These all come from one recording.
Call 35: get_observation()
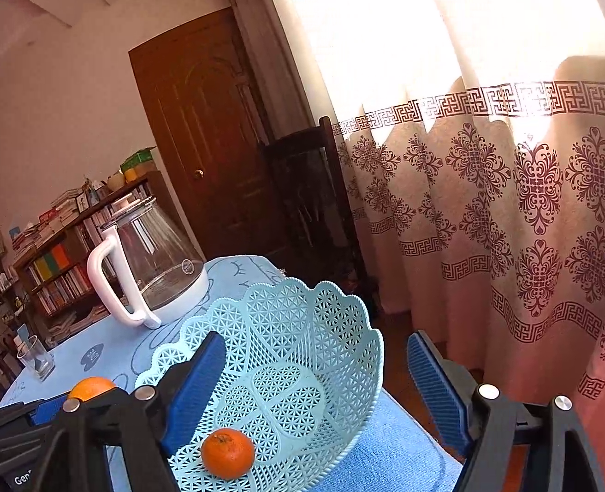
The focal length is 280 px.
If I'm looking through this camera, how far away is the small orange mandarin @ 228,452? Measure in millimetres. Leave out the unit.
142

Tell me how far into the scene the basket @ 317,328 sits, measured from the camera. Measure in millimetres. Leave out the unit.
242

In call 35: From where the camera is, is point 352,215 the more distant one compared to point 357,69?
Yes.

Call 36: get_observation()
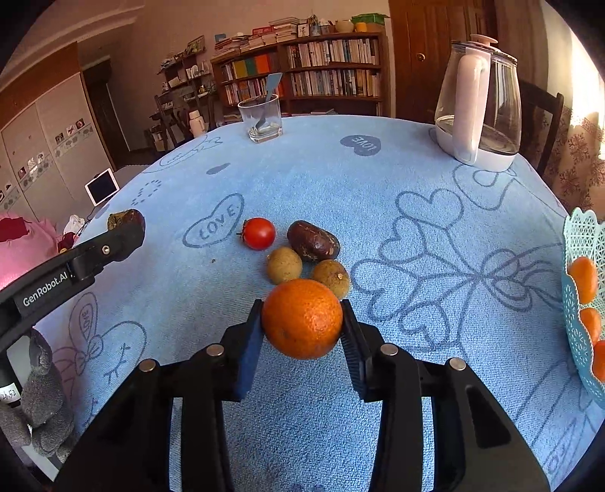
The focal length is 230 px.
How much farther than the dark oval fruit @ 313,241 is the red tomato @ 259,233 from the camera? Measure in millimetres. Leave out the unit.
28

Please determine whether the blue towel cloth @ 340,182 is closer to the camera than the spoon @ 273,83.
Yes.

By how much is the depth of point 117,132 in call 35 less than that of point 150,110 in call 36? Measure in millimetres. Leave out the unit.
1062

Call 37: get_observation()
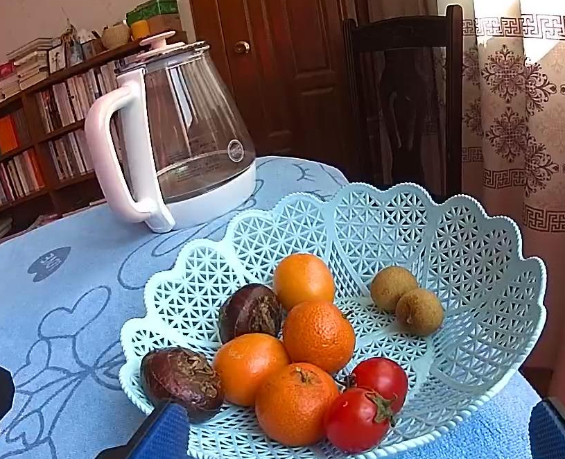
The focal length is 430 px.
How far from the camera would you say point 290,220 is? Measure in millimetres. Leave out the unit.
301

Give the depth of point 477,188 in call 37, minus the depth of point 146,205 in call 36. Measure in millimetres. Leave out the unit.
846

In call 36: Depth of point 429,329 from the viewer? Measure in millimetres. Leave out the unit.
126

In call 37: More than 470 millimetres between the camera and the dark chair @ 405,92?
Yes.

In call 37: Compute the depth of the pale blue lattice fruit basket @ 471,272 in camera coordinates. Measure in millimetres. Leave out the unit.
226

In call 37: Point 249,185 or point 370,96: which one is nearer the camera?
point 249,185

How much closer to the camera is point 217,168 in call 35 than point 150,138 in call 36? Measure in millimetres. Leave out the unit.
1031

